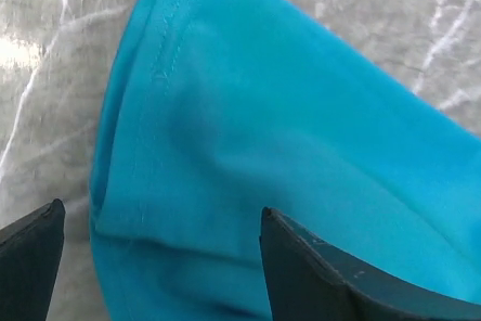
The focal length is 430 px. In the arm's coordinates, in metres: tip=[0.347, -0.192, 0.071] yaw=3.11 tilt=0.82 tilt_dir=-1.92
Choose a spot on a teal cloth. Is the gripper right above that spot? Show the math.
Teal cloth: at (241, 110)
Going straight down, the gripper lands at: (140, 197)
Offset right in the picture ≈ 0.048 m
Offset up in the picture ≈ 0.038 m
Picture right, in the arm's axes = (cos(yaw), sin(yaw)) = (cos(3.11), sin(3.11)) = (-1.000, 0.032)
Picture up, in the arm's axes = (-sin(yaw), cos(yaw)) = (-0.032, -1.000)
Move = offset right · picture right + offset up · picture up = 0.048 · (-1.000, 0.032) + 0.038 · (-0.032, -1.000) = (-0.049, -0.036) m
New position = tip + move = (0.347, -0.192) + (-0.049, -0.036) = (0.298, -0.228) m
Length of the move = √((-0.049)² + (-0.036)²) = 0.061 m
Lined up (within 0.02 m)? 0.061 ≥ 0.02, so no
